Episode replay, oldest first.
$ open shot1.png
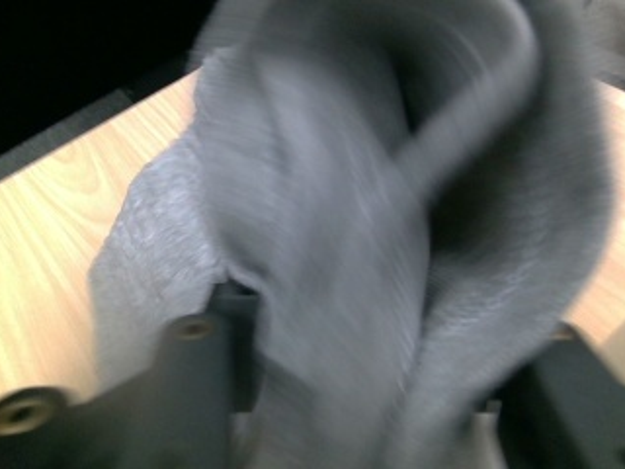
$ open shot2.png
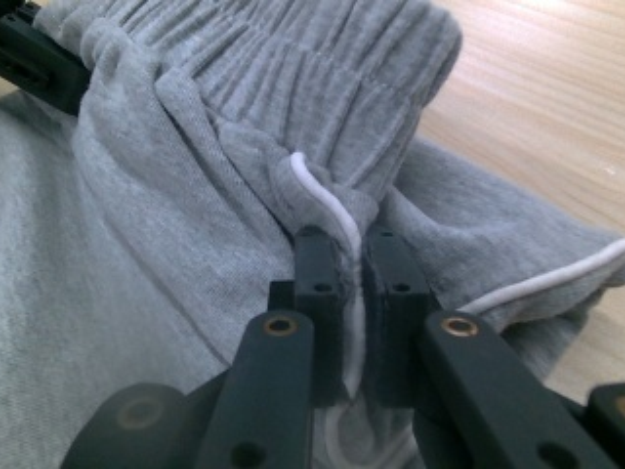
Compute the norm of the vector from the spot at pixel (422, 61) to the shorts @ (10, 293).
That's roughly 12.4 centimeters.
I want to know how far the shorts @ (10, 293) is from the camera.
Around 11.3 centimeters.
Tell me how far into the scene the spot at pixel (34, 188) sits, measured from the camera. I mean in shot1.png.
Estimated at 32.9 centimeters.
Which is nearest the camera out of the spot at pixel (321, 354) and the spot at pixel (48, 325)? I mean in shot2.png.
The spot at pixel (321, 354) is the nearer one.
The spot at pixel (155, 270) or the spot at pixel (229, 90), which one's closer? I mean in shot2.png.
Going with the spot at pixel (155, 270).
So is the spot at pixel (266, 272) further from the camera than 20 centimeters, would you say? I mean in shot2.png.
No.
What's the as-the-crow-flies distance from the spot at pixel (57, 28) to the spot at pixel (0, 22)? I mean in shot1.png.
About 11.3 centimeters apart.
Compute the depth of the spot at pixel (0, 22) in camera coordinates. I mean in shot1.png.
86.3 centimeters from the camera.
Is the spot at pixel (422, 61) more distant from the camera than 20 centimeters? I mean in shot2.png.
No.
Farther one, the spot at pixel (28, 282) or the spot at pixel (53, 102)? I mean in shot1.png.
My answer is the spot at pixel (53, 102).
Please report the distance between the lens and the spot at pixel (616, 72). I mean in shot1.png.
I'd say 129.9 centimeters.
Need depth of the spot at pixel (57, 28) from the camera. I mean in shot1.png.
It's 95.0 centimeters away.
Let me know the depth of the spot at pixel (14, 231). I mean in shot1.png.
30.5 centimeters from the camera.
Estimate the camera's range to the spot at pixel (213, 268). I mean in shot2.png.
10.1 centimeters from the camera.
